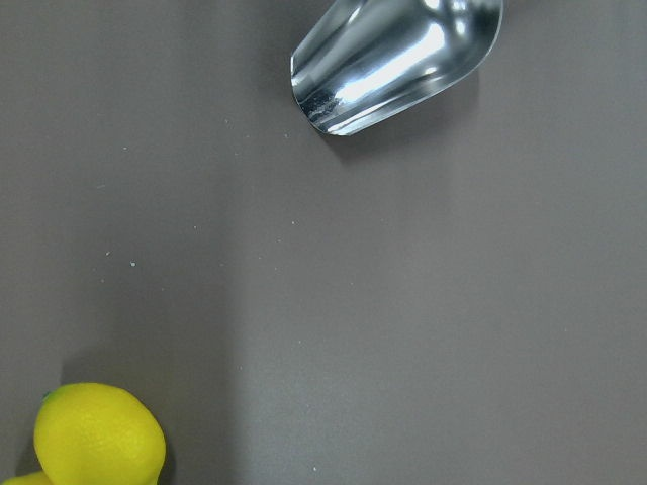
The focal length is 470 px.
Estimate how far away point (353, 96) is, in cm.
32.4
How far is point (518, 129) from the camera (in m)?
0.35
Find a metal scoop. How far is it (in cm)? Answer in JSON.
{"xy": [376, 56], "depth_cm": 32.0}
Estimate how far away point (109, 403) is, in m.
0.30
